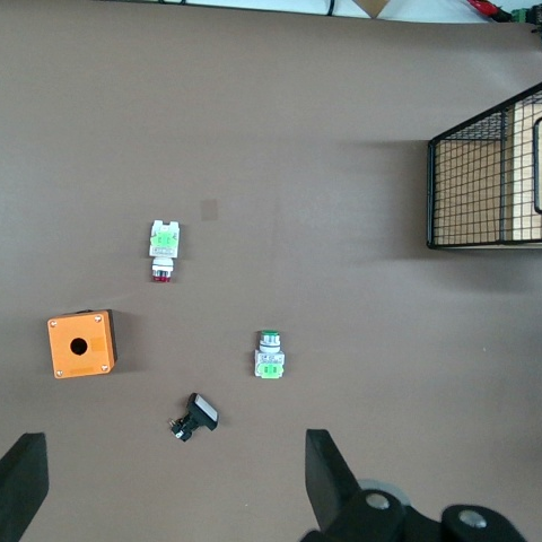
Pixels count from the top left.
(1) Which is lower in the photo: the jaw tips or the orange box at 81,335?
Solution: The jaw tips
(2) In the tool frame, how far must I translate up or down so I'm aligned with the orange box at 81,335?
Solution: 4.9 centimeters down
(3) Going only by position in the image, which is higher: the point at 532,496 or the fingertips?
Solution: The fingertips
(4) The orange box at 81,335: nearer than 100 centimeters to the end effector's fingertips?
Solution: Yes
